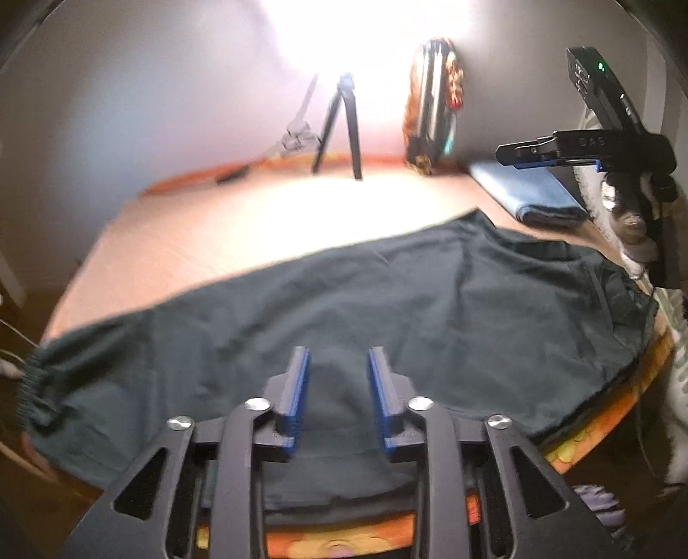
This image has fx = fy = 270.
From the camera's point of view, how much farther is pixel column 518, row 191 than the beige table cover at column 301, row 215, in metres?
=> 0.054 meters
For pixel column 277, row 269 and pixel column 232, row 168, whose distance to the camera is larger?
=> Pixel column 232, row 168
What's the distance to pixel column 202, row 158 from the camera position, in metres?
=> 0.465 meters
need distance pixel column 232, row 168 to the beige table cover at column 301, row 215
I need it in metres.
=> 0.260 meters
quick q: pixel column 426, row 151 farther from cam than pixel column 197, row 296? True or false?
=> True
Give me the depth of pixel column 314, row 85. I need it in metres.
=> 0.399 meters
